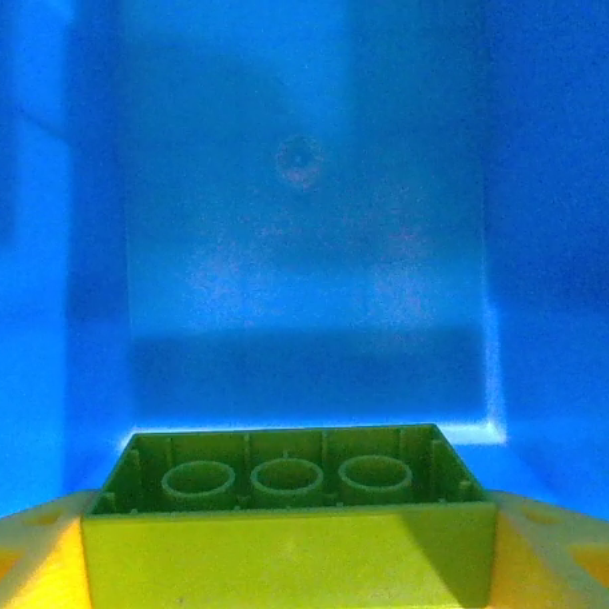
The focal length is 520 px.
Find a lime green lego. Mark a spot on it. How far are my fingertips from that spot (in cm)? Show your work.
Where the fingertips would meet: at (291, 520), depth ≈ 9.3 cm
Lime green lego: at (285, 514), depth ≈ 7.8 cm
Ahead = object depth - fingertip depth = 7.8 - 9.3 = -1.5 cm
Right of the fingertips ≈ -0.1 cm
Down from the fingertips ≈ -0.6 cm
Straight-line distance = √(ahead² + right² + down²) = √((-1.5)² + (-0.1)² + (-0.6)²) = 1.6 cm
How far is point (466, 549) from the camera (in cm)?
7.9
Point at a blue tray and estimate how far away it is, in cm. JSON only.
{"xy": [302, 241], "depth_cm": 18.2}
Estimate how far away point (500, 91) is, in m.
0.17
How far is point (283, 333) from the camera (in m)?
0.18
